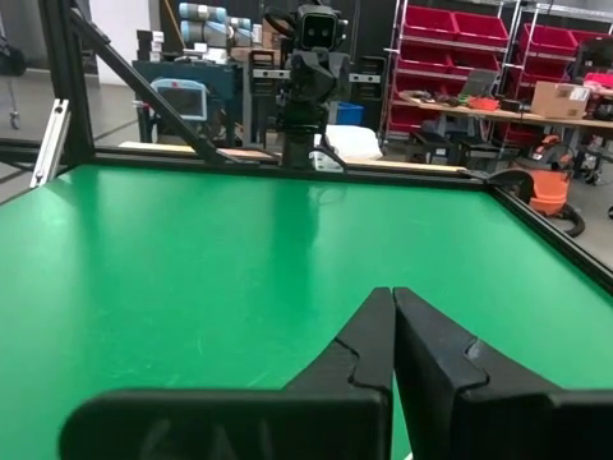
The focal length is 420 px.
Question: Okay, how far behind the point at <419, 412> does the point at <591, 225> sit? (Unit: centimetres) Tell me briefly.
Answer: Roughly 267.5 centimeters.

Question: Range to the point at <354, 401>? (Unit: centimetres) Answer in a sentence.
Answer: I'd say 3.5 centimeters.

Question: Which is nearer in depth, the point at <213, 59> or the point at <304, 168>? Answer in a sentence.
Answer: The closer one is the point at <304, 168>.

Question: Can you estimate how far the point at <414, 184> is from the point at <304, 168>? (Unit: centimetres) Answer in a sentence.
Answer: I get 19.6 centimeters.

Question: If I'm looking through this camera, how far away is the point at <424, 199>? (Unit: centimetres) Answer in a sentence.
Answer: The depth is 66.6 centimeters.

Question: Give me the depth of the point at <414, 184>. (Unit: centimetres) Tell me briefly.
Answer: Around 72.4 centimeters.

